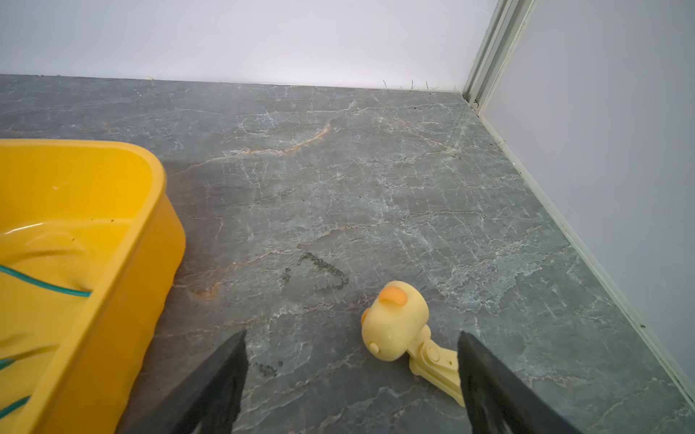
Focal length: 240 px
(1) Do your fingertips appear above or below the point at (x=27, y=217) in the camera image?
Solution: Below.
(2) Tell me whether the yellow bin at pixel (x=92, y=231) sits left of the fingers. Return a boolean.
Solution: True
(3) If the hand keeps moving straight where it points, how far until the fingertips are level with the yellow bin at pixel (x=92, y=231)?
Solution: Around 100mm.
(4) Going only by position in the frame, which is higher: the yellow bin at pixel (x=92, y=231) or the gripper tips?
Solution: The yellow bin at pixel (x=92, y=231).
